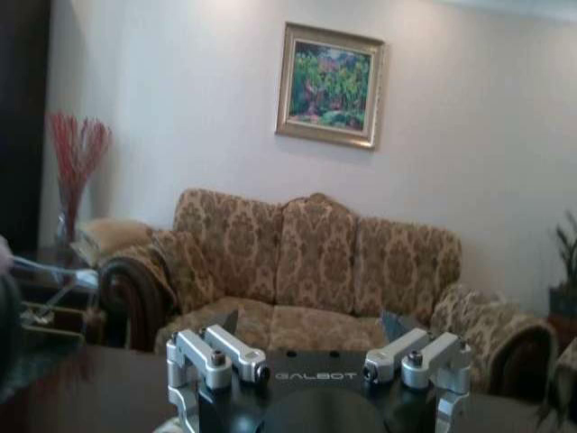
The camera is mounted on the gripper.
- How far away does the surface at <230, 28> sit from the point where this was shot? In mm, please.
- The camera is 2385 millimetres from the surface at <230, 28>.
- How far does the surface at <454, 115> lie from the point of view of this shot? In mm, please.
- Around 2475 millimetres.
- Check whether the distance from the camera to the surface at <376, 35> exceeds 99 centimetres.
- yes
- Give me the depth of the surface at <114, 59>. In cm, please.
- It's roughly 236.2 centimetres from the lens.
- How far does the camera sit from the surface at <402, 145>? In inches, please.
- Approximately 97.3 inches.
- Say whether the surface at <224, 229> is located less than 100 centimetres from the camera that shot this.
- no
